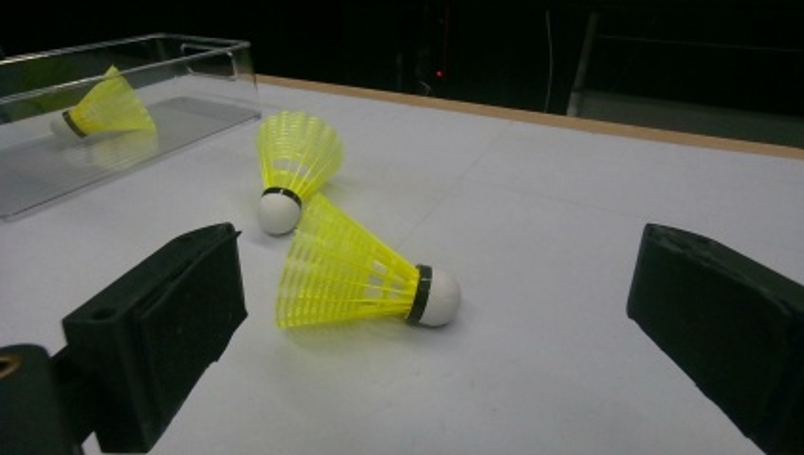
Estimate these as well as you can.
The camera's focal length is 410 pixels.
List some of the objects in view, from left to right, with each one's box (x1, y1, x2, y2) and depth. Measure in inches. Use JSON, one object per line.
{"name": "clear plastic box", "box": [0, 34, 262, 220], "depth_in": 14.9}
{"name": "yellow shuttlecock", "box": [51, 66, 155, 142], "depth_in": 12.6}
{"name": "yellow shuttlecock", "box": [256, 110, 343, 235], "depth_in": 10.8}
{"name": "yellow shuttlecock", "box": [275, 193, 461, 328], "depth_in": 7.1}

